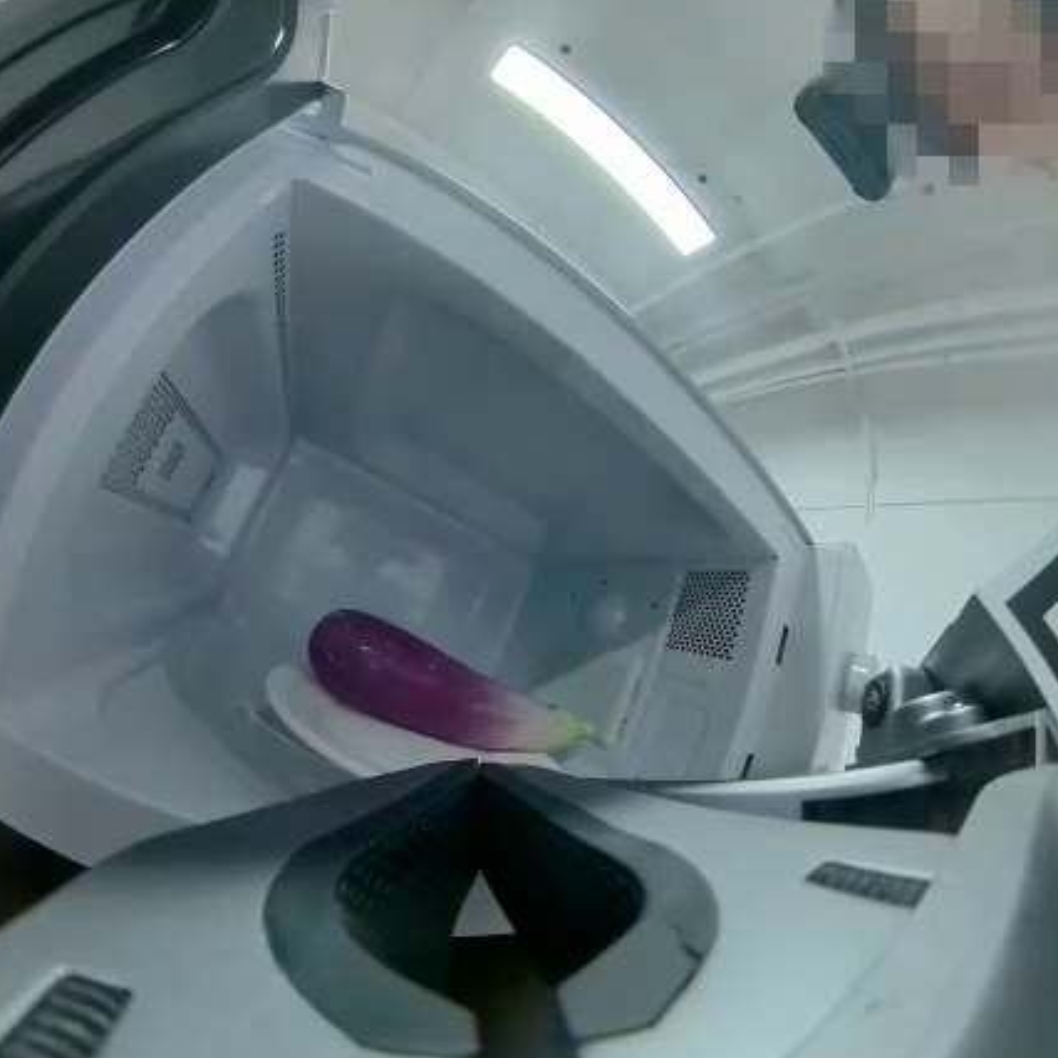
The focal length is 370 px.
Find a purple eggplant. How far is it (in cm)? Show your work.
Location: (375, 667)
Endpoints: (432, 737), (466, 668)
Apparent span = sqrt((466 - 432)**2 + (737 - 668)**2) = 77 px
Physical span ~ 3.6 cm
Depth = focal length * physical span / apparent span = 370 * 3.6 / 77 = 17.3 cm
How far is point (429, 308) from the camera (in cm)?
12.1
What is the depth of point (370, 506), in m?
0.340
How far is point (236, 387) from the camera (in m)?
0.168
